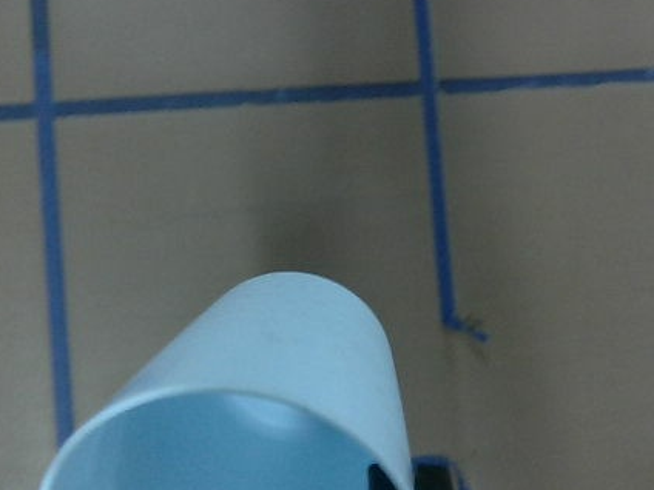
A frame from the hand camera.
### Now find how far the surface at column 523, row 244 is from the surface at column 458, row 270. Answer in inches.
About 1.8 in, straight-line.

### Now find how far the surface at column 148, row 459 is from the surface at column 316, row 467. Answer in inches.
About 2.0 in, straight-line.

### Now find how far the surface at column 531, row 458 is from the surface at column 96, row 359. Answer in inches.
About 10.9 in, straight-line.

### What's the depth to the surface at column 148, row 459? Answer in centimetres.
Around 17.7 cm.

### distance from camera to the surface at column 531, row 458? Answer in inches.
Maybe 17.8 in.

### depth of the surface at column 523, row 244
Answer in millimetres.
Its depth is about 452 mm.

